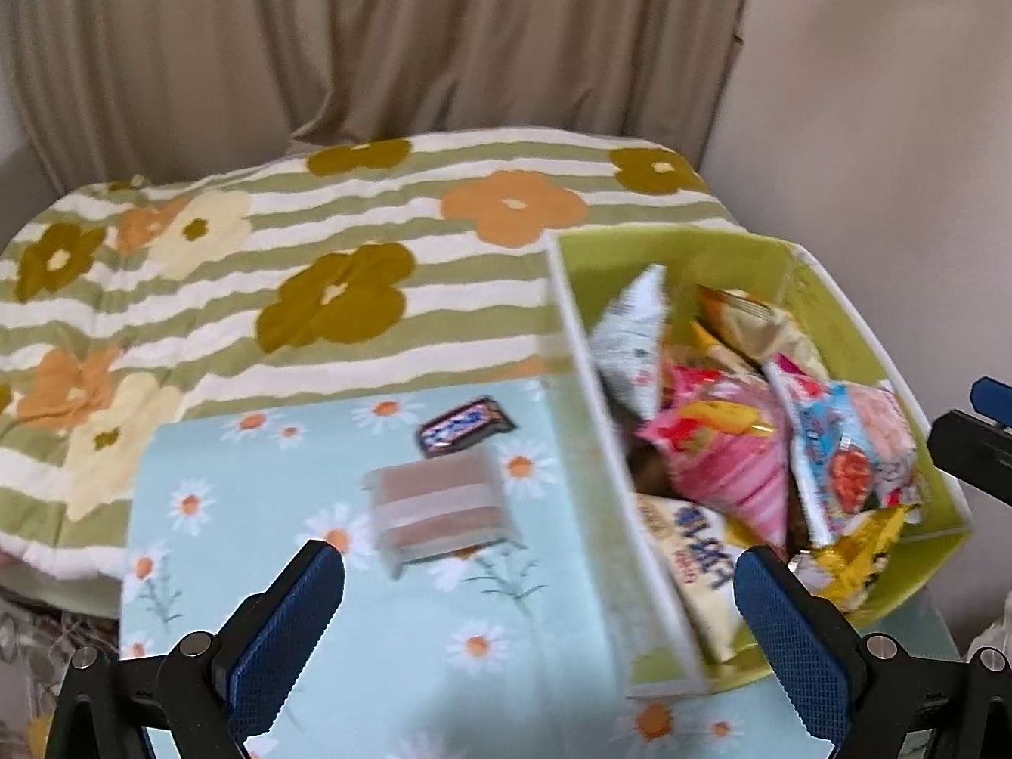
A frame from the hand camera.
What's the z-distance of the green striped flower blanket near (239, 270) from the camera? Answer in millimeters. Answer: ~737 mm
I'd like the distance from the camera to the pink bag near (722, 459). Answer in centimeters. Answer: ~23.5 cm
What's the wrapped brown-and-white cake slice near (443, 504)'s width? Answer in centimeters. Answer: ~9.6 cm
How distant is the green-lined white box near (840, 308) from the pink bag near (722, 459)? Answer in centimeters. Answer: ~22.3 cm
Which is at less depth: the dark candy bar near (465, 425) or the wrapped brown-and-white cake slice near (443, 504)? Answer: The wrapped brown-and-white cake slice
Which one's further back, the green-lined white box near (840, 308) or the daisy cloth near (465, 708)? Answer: The green-lined white box
